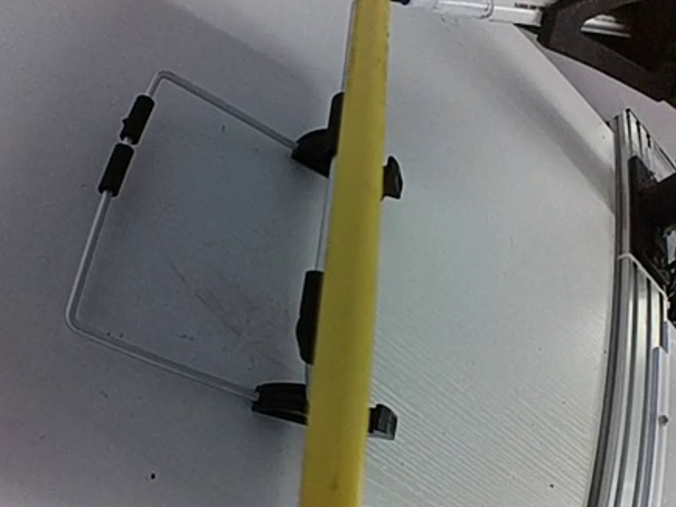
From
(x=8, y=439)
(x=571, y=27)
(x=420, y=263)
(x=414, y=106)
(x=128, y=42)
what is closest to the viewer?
(x=571, y=27)

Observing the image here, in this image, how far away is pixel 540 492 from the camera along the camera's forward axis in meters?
0.33

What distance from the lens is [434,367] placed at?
32.0cm

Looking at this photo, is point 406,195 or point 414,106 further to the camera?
point 414,106

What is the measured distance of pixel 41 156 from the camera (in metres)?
0.24

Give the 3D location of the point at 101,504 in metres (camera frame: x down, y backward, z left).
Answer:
(0.106, -0.192, 0.100)

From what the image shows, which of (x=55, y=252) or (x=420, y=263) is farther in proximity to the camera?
(x=420, y=263)

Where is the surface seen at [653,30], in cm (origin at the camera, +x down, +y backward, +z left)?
(-8.8, -17.1, -12.5)

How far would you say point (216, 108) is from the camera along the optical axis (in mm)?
313

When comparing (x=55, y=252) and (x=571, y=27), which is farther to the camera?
(x=55, y=252)

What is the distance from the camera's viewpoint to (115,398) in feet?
0.71

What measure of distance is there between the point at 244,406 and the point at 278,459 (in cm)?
3.1

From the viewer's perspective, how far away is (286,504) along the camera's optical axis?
9.32 inches

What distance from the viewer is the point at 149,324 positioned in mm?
238

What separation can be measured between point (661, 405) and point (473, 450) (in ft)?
0.85

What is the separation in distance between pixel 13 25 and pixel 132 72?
8.3cm

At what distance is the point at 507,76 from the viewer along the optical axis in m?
0.55

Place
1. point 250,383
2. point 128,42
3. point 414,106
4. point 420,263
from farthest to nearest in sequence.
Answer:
point 414,106 > point 420,263 > point 128,42 > point 250,383

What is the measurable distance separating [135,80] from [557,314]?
36.3 centimetres

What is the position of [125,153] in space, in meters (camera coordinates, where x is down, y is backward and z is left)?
(-0.052, -0.258, 0.111)

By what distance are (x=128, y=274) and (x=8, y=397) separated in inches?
3.26

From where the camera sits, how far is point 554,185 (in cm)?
50.3

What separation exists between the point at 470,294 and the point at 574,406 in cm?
13.5
